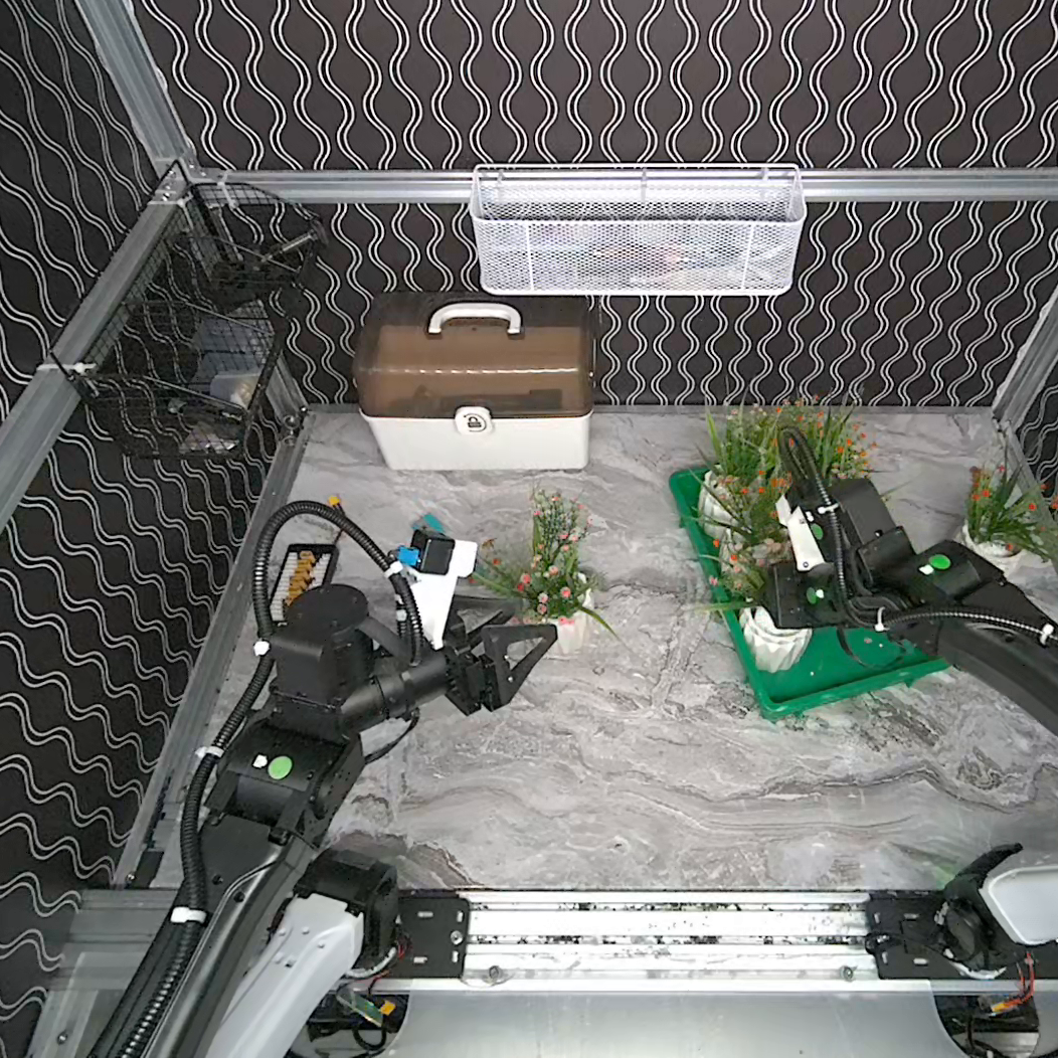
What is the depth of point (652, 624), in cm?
98.7
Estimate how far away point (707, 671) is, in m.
0.943
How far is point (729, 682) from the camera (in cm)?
93.8
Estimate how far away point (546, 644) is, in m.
0.655
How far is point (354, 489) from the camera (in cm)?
112.4
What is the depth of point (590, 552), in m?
1.058
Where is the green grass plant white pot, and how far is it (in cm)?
(746, 458), 101.2 cm
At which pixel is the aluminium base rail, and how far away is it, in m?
(633, 928), 0.771 m
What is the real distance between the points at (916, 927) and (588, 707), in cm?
41.1
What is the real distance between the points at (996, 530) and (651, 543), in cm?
45.8
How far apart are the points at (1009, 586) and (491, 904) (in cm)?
60.2
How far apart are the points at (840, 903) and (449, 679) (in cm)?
49.6
